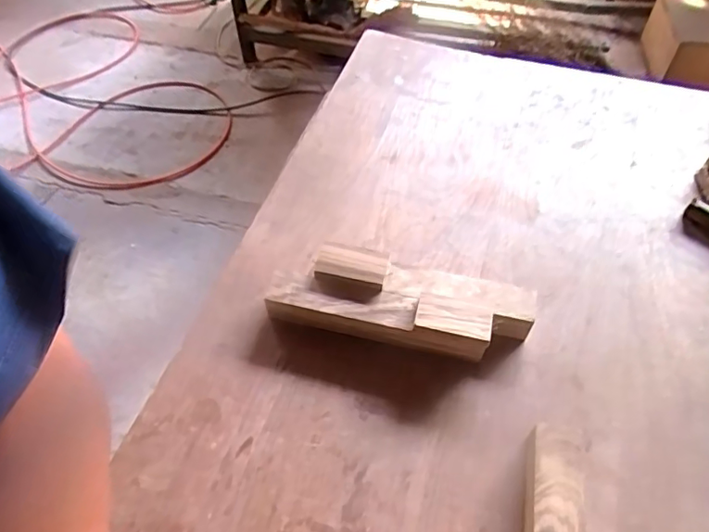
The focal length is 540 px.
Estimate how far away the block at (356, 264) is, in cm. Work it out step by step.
Edge pixels: (315, 258), (386, 275)
Actual span ≈ 8.5 cm
Span in pixels = √((386 − 315)² + (275 − 258)²) = 73 px
Distance = focal length × actual span ÷ span in pixels = 540 × 8.5 ÷ 73 = 62.9 cm
